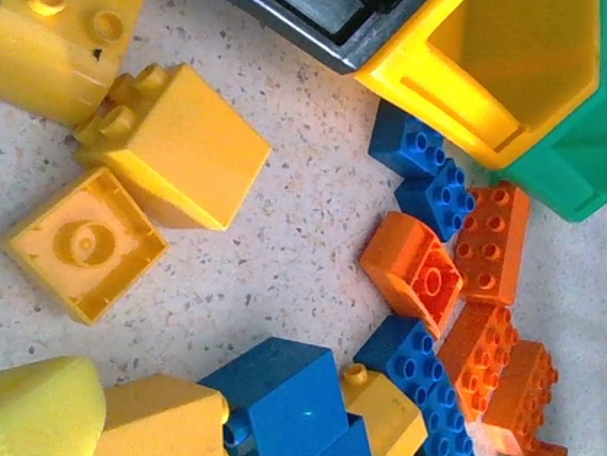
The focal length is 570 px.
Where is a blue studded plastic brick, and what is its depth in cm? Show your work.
Pixel: (405, 144)
Edge pixels: (374, 124), (438, 167)
Apparent span = √((438 - 374)² + (167 - 124)²) = 77 px
True span ≈ 3.7 cm
Distance from the camera = focal length · true span / apparent span = 570 · 3.7 / 77 = 27.4 cm
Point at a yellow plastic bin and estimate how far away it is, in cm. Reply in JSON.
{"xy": [495, 58], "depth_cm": 31.5}
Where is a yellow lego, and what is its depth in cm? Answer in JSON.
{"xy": [47, 44], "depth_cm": 14.1}
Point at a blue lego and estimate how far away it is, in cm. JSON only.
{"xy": [279, 388], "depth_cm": 17.9}
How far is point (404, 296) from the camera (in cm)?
25.4
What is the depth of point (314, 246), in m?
0.237
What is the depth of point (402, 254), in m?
0.252
